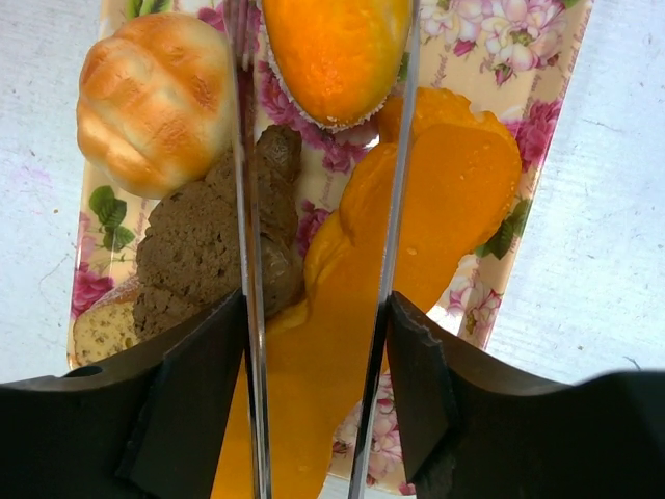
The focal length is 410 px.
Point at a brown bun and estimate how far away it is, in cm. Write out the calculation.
Pixel: (153, 109)
Edges: (77, 105), (231, 105)
Size in pixels = 231 − 77 = 154 px
Actual size ≈ 6.5 cm
Depth = focal length × actual size / size in pixels = 410 × 6.5 / 154 = 17.3 cm
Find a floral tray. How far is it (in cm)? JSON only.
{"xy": [502, 52], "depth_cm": 18.0}
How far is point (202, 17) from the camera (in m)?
0.198
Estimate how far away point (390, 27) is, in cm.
14.4
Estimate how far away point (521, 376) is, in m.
0.075
